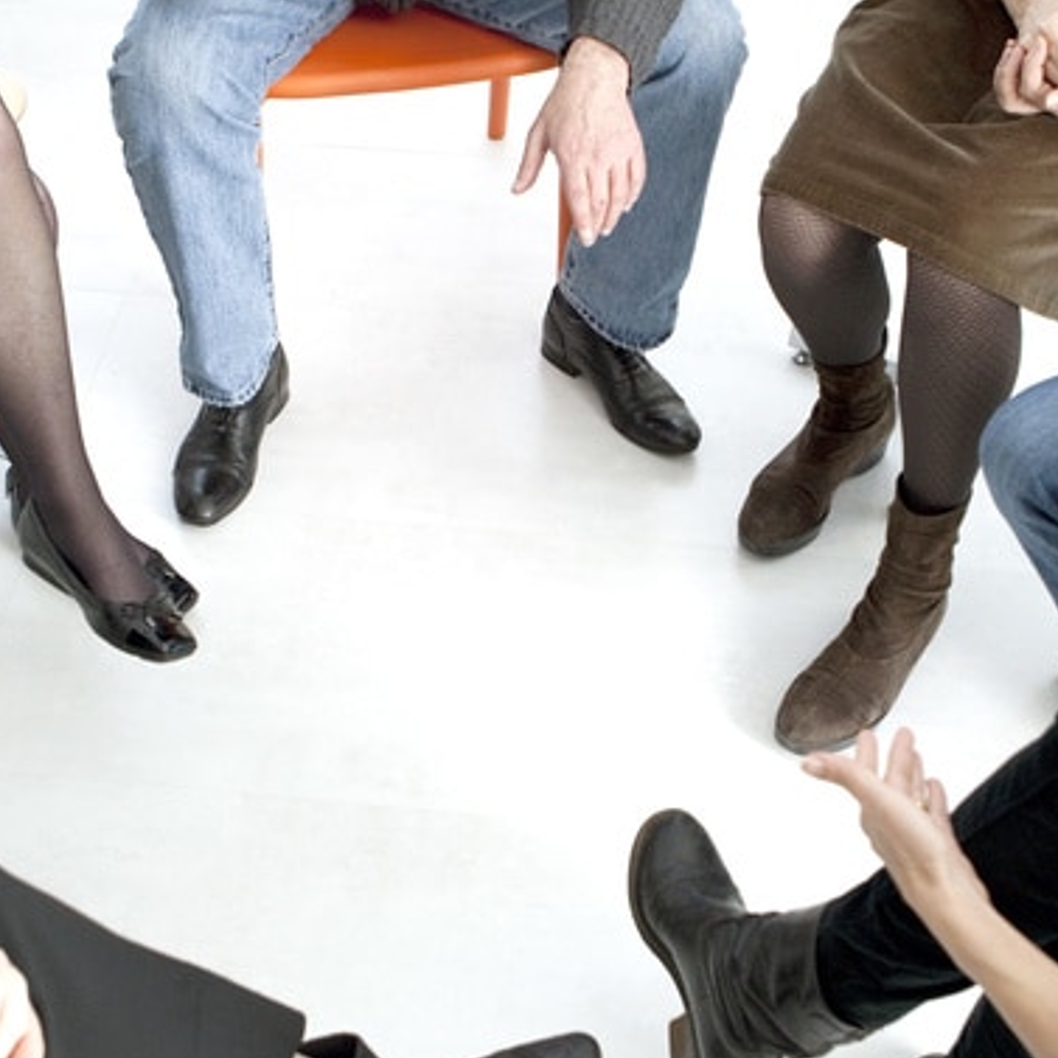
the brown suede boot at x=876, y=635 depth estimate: 5.5 feet
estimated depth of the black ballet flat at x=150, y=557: 5.8 feet
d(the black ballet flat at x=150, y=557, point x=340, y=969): 1.5 feet
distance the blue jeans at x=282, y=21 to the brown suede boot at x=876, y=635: 2.5 feet
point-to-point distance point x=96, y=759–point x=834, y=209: 2.6 feet
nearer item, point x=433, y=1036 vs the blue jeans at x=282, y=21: point x=433, y=1036
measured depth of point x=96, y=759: 5.5 feet
